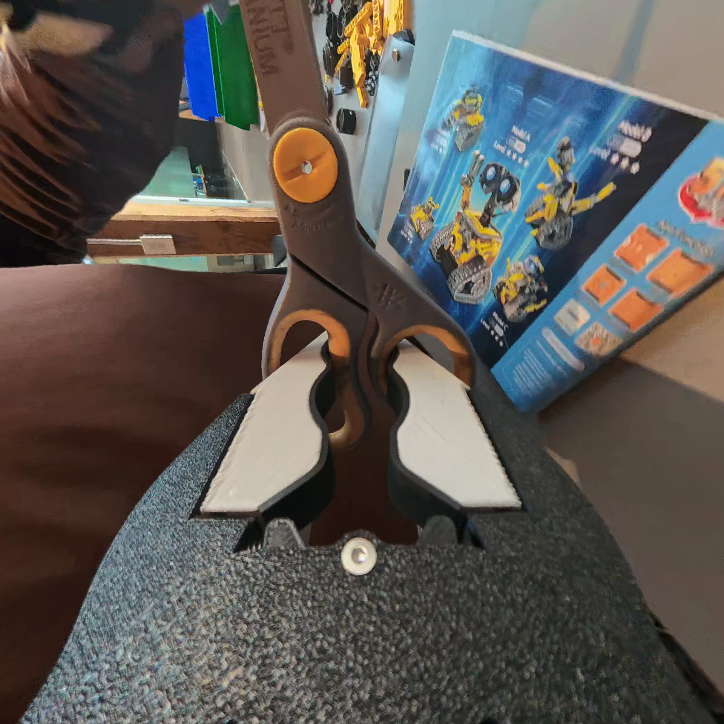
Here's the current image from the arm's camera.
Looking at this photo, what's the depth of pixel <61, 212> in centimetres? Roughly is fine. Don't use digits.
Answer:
twenty-eight centimetres
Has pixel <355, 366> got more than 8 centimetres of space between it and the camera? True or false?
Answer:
true
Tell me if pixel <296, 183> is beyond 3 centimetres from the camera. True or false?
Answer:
true
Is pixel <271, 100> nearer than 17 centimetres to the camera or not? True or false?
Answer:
true
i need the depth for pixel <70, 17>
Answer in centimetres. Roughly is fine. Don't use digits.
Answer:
twelve centimetres
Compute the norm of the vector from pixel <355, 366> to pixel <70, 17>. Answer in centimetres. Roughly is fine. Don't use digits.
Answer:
seventeen centimetres
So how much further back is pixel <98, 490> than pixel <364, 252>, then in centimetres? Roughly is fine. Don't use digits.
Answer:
seven centimetres
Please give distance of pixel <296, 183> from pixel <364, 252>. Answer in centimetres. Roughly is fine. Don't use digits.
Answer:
three centimetres
